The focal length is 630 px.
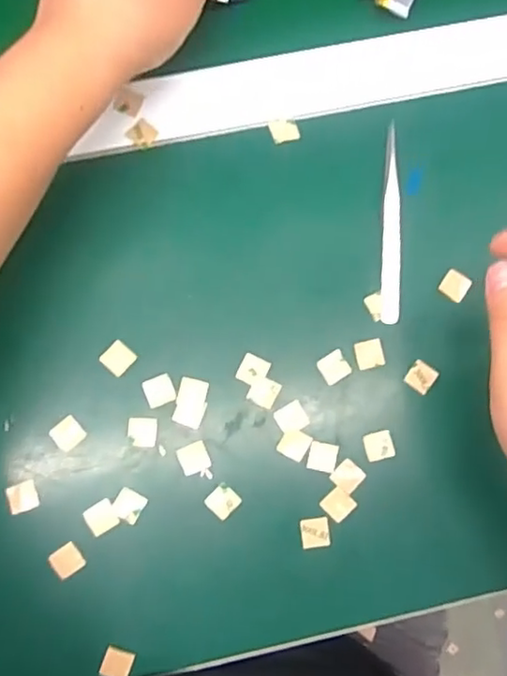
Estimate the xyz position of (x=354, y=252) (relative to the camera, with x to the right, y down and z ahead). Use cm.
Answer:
(6.0, -4.9, 37.1)

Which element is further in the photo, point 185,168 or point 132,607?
point 185,168

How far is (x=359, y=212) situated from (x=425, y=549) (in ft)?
0.653

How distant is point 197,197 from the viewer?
0.382 meters

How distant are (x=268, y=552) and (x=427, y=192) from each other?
232 millimetres

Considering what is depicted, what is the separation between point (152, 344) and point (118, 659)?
0.175 meters

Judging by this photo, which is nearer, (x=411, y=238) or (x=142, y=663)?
(x=142, y=663)

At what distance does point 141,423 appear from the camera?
0.353m

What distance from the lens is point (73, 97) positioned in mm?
306

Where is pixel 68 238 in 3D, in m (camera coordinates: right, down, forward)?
(-0.104, -0.055, 0.366)

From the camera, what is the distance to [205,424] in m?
0.353

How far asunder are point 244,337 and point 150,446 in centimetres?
8.2

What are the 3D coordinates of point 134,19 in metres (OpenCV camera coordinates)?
(-0.057, -0.153, 0.322)

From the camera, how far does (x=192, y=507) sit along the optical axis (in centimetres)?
34.3

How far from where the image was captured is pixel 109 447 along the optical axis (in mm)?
350

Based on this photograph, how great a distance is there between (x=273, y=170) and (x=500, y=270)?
157mm

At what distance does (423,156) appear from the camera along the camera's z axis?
1.268 ft

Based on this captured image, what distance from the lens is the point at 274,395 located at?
35.5cm

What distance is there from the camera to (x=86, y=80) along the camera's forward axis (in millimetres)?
309

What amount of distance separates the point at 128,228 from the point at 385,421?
0.186 meters
